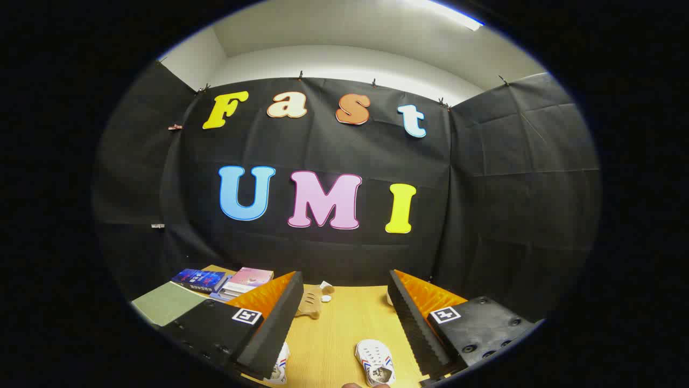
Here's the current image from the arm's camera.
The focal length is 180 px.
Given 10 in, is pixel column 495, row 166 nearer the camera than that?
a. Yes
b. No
b
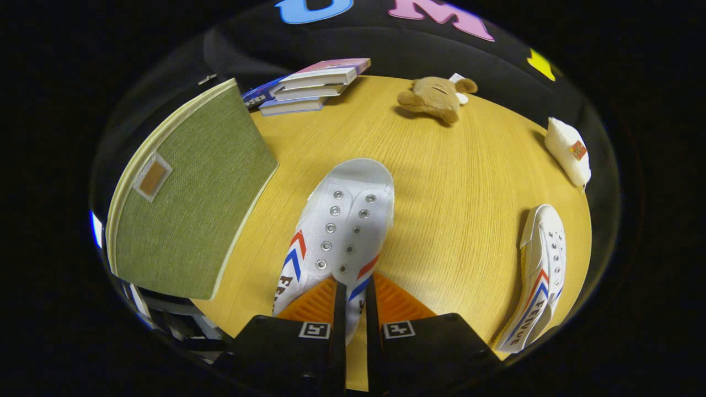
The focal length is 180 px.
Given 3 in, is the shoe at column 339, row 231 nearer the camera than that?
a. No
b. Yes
a
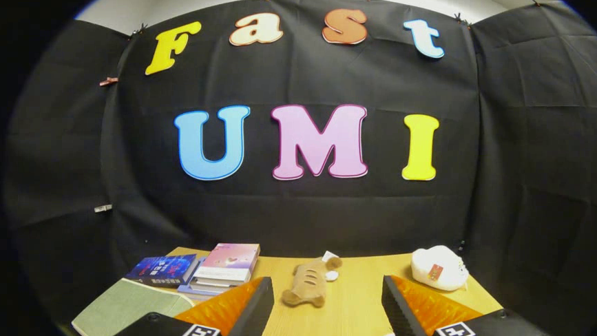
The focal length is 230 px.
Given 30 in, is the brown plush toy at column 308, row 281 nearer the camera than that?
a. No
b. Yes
b
